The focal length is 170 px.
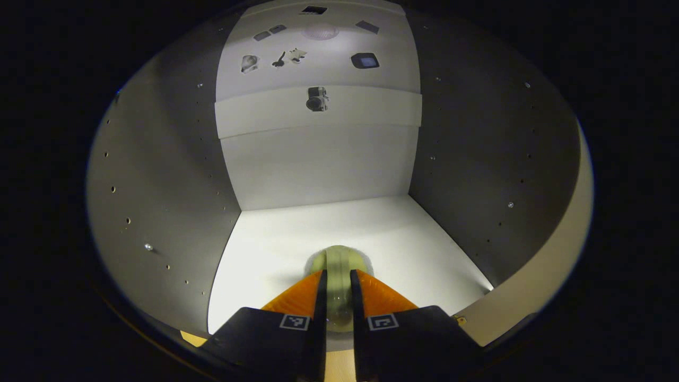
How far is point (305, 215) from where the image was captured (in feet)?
1.032

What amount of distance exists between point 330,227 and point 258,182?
0.524 feet

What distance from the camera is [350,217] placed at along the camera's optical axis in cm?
30.7

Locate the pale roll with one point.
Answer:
(338, 265)

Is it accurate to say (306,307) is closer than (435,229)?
Yes

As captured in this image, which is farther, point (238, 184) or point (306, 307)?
point (238, 184)

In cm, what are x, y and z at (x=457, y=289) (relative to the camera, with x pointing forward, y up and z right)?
(14.6, -14.6, 15.9)

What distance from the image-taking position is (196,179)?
0.543ft

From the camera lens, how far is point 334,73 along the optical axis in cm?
21.3

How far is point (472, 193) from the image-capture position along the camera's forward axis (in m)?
0.182

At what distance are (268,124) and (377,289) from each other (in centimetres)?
28.4

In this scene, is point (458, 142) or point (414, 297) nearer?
point (414, 297)

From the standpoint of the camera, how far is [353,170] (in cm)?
31.6

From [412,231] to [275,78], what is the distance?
1.216 feet

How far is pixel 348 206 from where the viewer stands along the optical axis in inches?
13.41

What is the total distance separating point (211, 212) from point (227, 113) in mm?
181

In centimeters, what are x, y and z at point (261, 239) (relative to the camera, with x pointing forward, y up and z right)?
(25.2, -8.8, -12.6)

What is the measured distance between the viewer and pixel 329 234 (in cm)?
26.9
